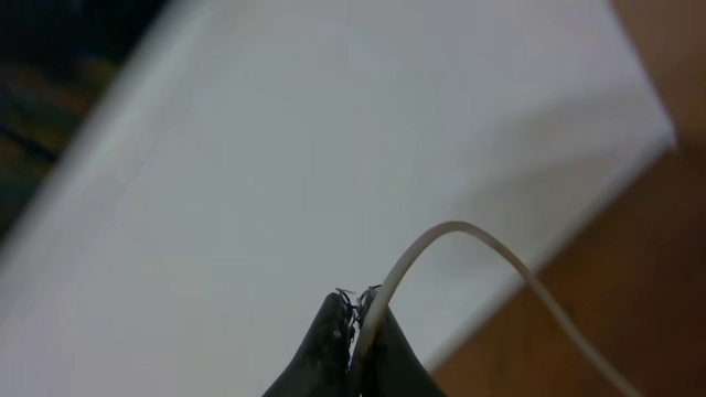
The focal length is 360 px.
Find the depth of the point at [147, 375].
0.302 meters
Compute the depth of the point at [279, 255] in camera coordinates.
0.286 meters
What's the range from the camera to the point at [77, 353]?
0.276 meters
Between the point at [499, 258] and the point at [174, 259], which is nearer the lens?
the point at [174, 259]
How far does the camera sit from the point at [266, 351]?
0.325 meters
